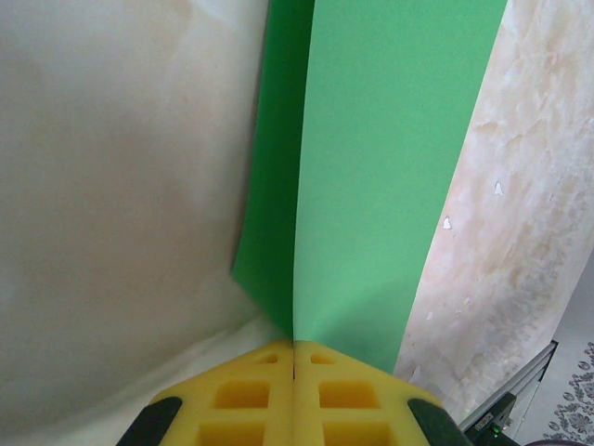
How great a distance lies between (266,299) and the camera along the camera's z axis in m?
0.106

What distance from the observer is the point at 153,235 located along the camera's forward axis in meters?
0.079

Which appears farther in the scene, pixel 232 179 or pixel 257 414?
pixel 232 179

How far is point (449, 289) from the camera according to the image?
20.2cm

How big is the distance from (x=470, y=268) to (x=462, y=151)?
0.085 m

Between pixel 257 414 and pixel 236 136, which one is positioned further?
pixel 236 136

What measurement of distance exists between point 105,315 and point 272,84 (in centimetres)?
6.3

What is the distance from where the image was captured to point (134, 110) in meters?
0.068

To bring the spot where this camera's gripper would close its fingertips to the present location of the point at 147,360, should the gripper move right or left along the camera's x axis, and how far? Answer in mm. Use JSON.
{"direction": "left", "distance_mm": 36}

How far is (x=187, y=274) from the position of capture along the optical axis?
8.8 cm

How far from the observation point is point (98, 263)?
2.87 inches

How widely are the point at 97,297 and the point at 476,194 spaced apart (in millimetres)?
173

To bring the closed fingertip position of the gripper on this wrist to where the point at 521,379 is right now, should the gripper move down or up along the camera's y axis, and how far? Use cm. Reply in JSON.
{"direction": "down", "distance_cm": 17.1}

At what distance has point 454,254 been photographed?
0.618ft

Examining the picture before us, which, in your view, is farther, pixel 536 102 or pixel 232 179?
pixel 536 102

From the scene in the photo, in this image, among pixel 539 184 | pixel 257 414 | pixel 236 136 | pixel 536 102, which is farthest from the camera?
pixel 539 184

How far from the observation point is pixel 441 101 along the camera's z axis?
5.15 inches

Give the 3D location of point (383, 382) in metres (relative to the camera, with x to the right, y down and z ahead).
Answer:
(0.018, 0.030, 0.070)

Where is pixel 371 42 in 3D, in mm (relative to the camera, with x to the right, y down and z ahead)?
(22, -50, 99)

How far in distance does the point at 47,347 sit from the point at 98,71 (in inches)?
2.12

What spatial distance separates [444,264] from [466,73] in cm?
9.2

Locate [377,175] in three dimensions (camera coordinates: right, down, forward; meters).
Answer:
(0.028, -0.017, 0.120)

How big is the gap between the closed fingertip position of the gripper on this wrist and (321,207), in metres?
0.043

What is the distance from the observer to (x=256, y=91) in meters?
0.083

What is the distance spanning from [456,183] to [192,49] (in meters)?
0.132

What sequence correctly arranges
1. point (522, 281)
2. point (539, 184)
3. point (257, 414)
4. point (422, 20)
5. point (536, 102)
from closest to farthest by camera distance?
1. point (257, 414)
2. point (422, 20)
3. point (536, 102)
4. point (539, 184)
5. point (522, 281)

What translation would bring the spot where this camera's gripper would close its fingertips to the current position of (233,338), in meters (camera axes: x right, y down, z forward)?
(-0.017, -0.002, 0.011)
